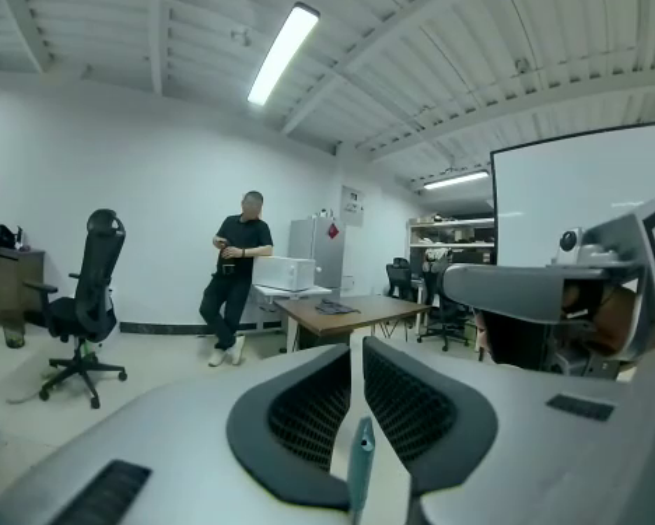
Operator: Which one is farther, camera-wise: the spot at (210, 237) or the spot at (377, 135)?
A: the spot at (377, 135) B: the spot at (210, 237)
Robot: A
Operator: How much farther than the spot at (233, 65) is the spot at (310, 133) from the camera?
A: 2.32 m B: 1.31 m C: 4.09 m
Robot: B
Operator: I want the one farther from the camera, the spot at (203, 324) or the spot at (458, 258).
A: the spot at (458, 258) B: the spot at (203, 324)
Robot: A
Operator: Looking at this photo, what's the depth of the spot at (177, 247)?
A: 2.13 m B: 1.09 m C: 4.17 m
Robot: A
Operator: If you stretched a string from the spot at (233, 65) straight to the spot at (310, 133), how long would it be?
A: 0.37 m B: 1.51 m C: 3.05 m D: 0.75 m
Robot: B
